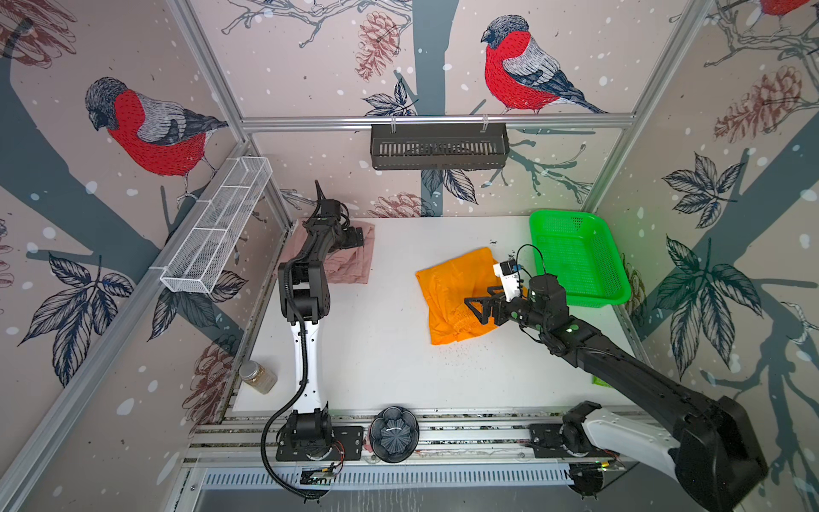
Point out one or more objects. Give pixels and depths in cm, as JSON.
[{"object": "horizontal aluminium frame bar", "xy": [250, 122], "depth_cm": 92.9}, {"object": "black hanging wire basket", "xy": [403, 149], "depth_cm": 107.6}, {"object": "black round fan", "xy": [394, 431], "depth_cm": 75.2}]
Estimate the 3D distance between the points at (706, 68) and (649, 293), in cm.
58.2
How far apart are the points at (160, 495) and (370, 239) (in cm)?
84.1
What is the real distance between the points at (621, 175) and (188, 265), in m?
1.277
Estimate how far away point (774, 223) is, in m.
0.573
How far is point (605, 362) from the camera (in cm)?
52.7
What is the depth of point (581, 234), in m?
1.136
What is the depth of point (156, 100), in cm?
67.7
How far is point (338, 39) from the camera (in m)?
0.802
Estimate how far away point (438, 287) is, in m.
0.970
